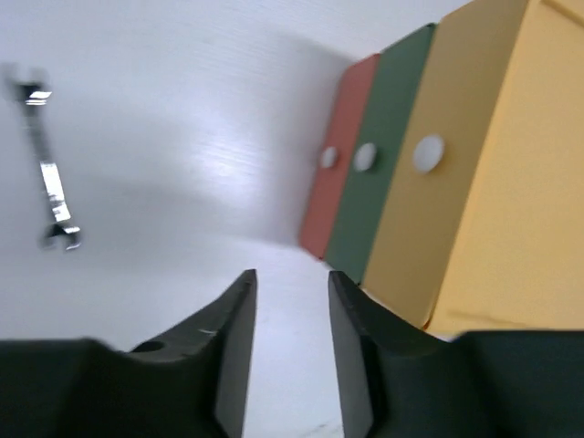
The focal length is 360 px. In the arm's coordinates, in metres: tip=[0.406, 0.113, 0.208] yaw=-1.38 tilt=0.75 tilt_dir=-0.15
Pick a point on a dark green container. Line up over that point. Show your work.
Dark green container: pixel (402, 61)
Spot straight below the gripper: (226, 215)
Offset right in the picture ≈ 0.114 m
Offset up in the picture ≈ 0.121 m
Picture right, in the arm's axes = (cos(yaw), sin(yaw)) = (cos(-1.38), sin(-1.38)) = (0.190, -0.982)
Picture up, in the arm's axes = (-sin(yaw), cos(yaw)) = (0.982, 0.190)
Move = offset right · picture right + offset up · picture up = 0.114 · (0.190, -0.982) + 0.121 · (0.982, 0.190) = (0.140, -0.089) m
Goal = tip + move = (0.406, 0.113) + (0.140, -0.089) = (0.546, 0.024) m
Length of the move = √(0.140² + (-0.089)²) = 0.166 m
Lined up before the move (within 0.02 m)? 0.166 ≥ 0.02, so no
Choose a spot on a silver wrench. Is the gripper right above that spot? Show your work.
Silver wrench: pixel (31, 95)
Spot straight below the gripper: (226, 215)
Offset right in the picture ≈ -0.156 m
Offset up in the picture ≈ 0.106 m
Picture right, in the arm's axes = (cos(yaw), sin(yaw)) = (cos(-1.38), sin(-1.38)) = (0.190, -0.982)
Picture up, in the arm's axes = (-sin(yaw), cos(yaw)) = (0.982, 0.190)
Move = offset right · picture right + offset up · picture up = -0.156 · (0.190, -0.982) + 0.106 · (0.982, 0.190) = (0.074, 0.173) m
Goal = tip + move = (0.406, 0.113) + (0.074, 0.173) = (0.480, 0.286) m
Length of the move = √(0.074² + 0.173²) = 0.188 m
Lined up (within 0.02 m)? 0.188 ≥ 0.02, so no
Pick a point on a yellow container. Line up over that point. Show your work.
Yellow container: pixel (479, 245)
Spot straight below the gripper: (226, 215)
Offset right in the picture ≈ 0.104 m
Offset up in the picture ≈ 0.004 m
Picture right, in the arm's axes = (cos(yaw), sin(yaw)) = (cos(-1.38), sin(-1.38)) = (0.190, -0.982)
Picture up, in the arm's axes = (-sin(yaw), cos(yaw)) = (0.982, 0.190)
Move = offset right · picture right + offset up · picture up = 0.104 · (0.190, -0.982) + 0.004 · (0.982, 0.190) = (0.024, -0.101) m
Goal = tip + move = (0.406, 0.113) + (0.024, -0.101) = (0.430, 0.012) m
Length of the move = √(0.024² + (-0.101)²) = 0.104 m
Lined up before the move (within 0.02 m)? 0.104 ≥ 0.02, so no
